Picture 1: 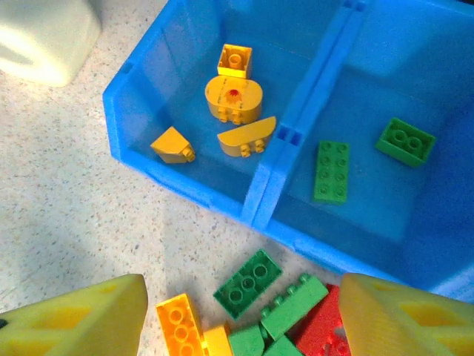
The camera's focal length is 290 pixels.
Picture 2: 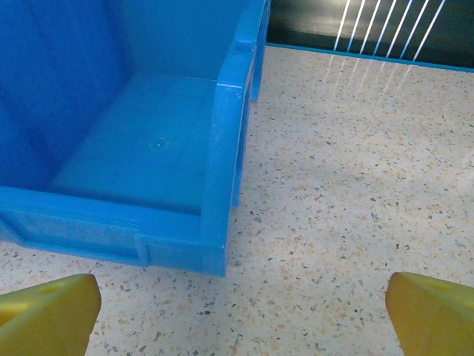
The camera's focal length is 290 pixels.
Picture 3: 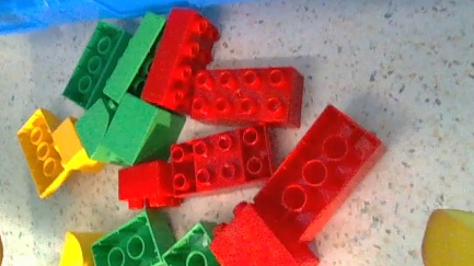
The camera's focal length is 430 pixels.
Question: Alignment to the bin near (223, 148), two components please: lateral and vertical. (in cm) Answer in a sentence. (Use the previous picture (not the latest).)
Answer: The end effector points straight at the bin near (223, 148) after shifting 0.7 cm left and 3.4 cm up.

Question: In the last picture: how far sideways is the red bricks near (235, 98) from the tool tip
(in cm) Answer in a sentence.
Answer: The horizontal offset in the image from the tool tip to the red bricks near (235, 98) is 1.6 cm right.

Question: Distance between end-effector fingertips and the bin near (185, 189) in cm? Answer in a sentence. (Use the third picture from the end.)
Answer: From the end effector fingertips to the bin near (185, 189) it is 18.9 cm.

